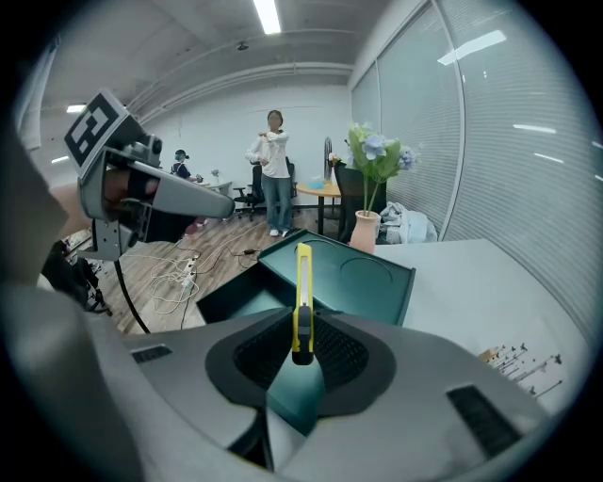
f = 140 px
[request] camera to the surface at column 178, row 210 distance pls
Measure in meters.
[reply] 0.104 m
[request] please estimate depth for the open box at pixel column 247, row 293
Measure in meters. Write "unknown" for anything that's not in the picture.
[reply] 0.250 m
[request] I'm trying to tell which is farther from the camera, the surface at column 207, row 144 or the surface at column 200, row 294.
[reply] The surface at column 207, row 144
